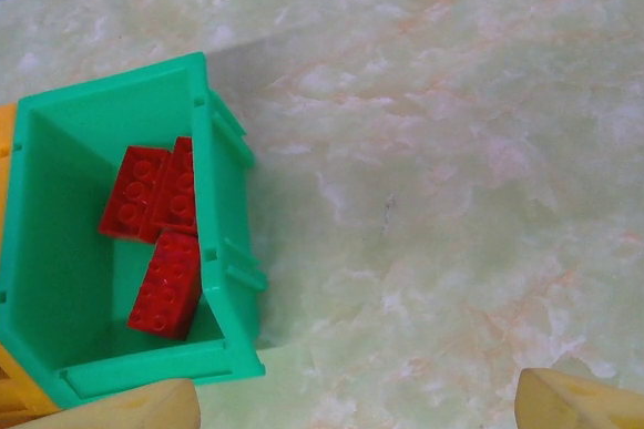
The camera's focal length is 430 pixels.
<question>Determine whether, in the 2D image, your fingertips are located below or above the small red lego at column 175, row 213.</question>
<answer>below</answer>
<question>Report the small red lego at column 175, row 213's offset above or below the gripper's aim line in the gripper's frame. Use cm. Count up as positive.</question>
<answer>-3.7</answer>
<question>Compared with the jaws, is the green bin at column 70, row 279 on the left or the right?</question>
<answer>left</answer>
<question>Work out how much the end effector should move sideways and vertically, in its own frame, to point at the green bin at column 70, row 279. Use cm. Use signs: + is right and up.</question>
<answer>(-16.8, -6.5)</answer>
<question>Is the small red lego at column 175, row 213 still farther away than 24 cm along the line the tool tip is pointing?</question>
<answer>nope</answer>
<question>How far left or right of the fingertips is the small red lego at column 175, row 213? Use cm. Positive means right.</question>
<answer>-11.3</answer>
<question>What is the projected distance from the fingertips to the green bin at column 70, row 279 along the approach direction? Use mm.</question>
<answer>150</answer>
